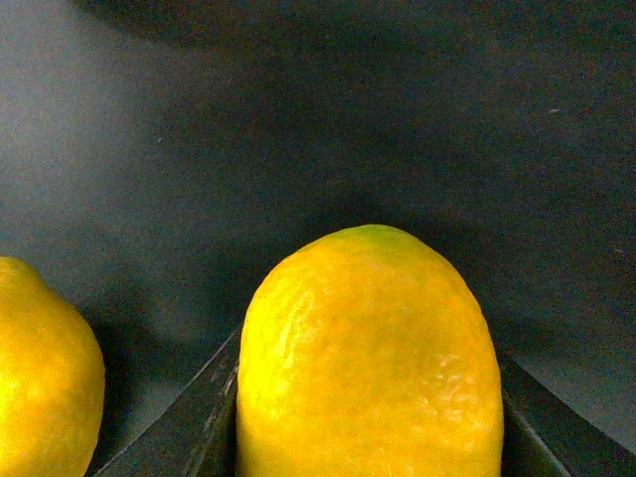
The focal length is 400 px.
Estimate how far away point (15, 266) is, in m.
0.106
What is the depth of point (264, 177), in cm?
13.4
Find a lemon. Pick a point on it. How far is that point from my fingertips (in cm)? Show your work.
Where the fingertips would meet: pixel (348, 332), depth ≈ 10.0 cm
Lemon: pixel (370, 370), depth ≈ 6.3 cm
Forward = object depth − fingertip depth = 6.3 − 10.0 = -3.7 cm
Right of the fingertips ≈ 0.0 cm
Down from the fingertips ≈ -0.2 cm
Distance = √(forward² + right² + down²) = √((-3.7)² + 0.0² + (-0.2)²) = 3.7 cm
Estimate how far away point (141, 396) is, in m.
0.122
